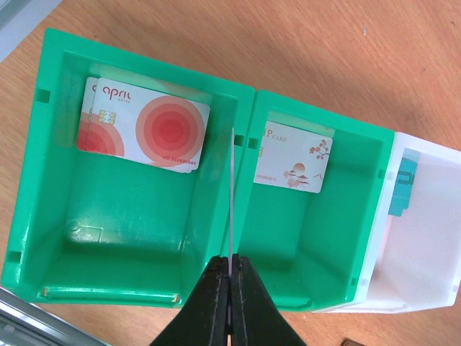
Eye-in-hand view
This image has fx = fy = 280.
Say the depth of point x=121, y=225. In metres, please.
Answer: 0.242 m
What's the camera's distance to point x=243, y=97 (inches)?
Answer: 7.0 in
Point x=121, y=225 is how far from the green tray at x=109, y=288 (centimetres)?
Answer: 5.4 cm
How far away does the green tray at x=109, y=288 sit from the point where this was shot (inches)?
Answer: 8.0 in
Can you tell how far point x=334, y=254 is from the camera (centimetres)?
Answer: 24.4 cm
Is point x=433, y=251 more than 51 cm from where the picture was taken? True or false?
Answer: False
